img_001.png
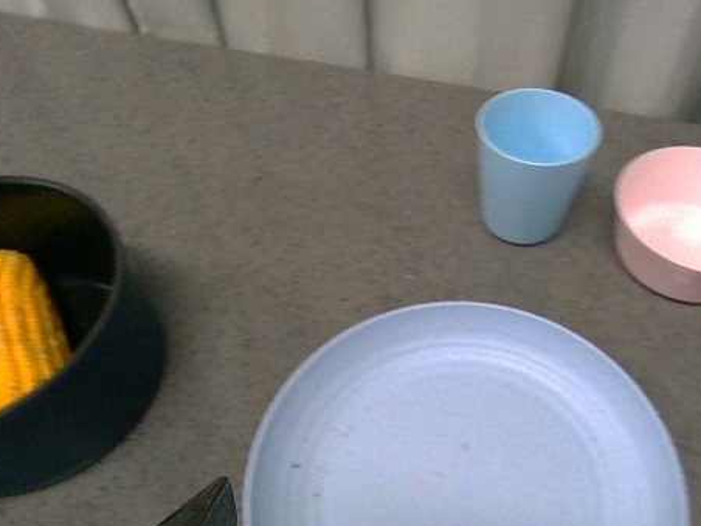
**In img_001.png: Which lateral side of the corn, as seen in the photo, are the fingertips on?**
right

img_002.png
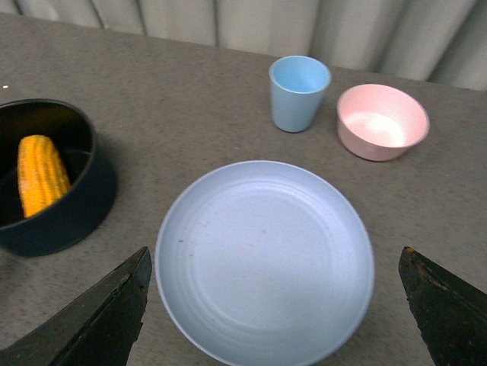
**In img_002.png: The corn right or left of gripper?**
left

